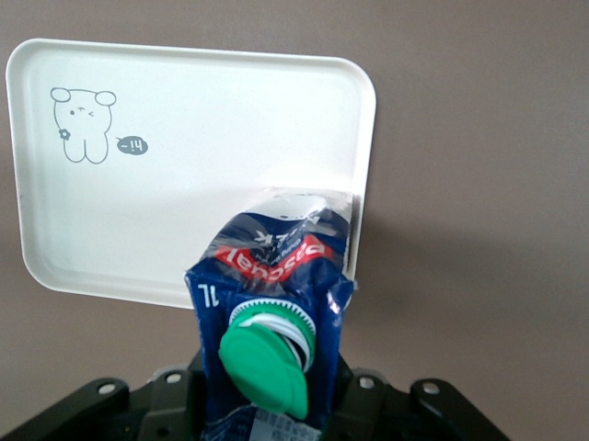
Distance between the green cap near (267, 364) and the tray near (184, 211) please
Measure in millimetres. No need to be exact. about 243mm
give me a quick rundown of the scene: A black gripper is holding a dark blue carton with a green cap and a red label band. Behind it is a white rounded tray with a small cartoon animal printed in one corner, on a plain brownish-grey surface.
Which of the spot at (569, 144) or the green cap near (267, 364) is the shorter distance from the camera? the green cap near (267, 364)
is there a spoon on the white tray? No, no spoon there.
what is distance of the carton near (276, 266) to the camera
Measure in millimetres. No need to be exact. about 130mm
Find the distance between the tray near (184, 211) and the camera. Measure in millimetres. No need to be exact. about 323mm
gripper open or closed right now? Closed around an object.
